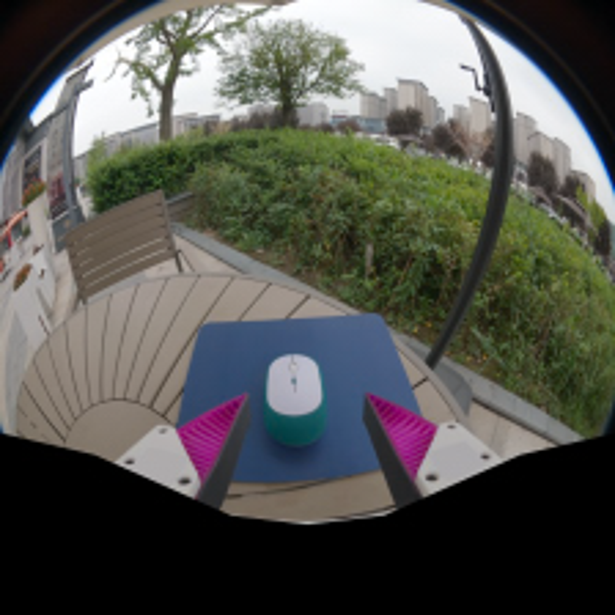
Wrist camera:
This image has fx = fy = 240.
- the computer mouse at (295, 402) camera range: 18.5 centimeters
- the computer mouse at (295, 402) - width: 4.7 centimeters
